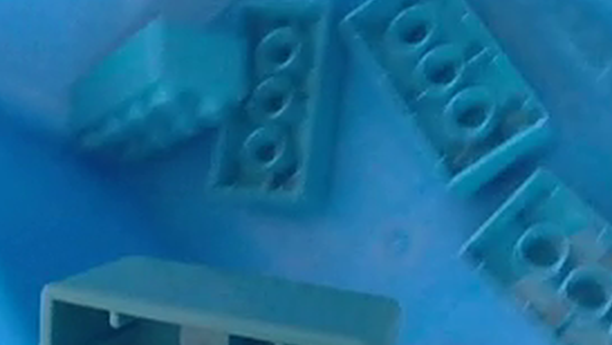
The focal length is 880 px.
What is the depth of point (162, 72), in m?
0.26
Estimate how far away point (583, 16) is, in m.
0.17
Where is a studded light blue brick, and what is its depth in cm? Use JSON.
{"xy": [449, 75], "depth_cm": 25.7}
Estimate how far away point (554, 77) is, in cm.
23.9
